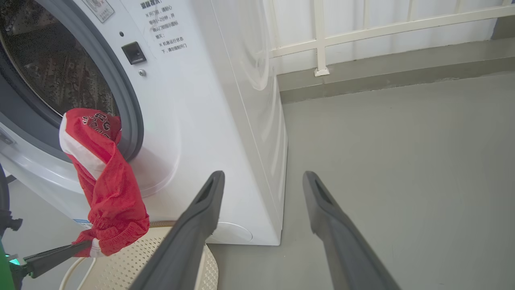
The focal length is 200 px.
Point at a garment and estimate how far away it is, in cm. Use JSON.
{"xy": [104, 189], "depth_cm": 29.2}
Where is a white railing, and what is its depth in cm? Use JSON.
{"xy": [322, 36], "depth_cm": 85.3}
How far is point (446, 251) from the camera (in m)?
0.36
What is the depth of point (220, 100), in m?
0.22
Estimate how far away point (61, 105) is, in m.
0.42
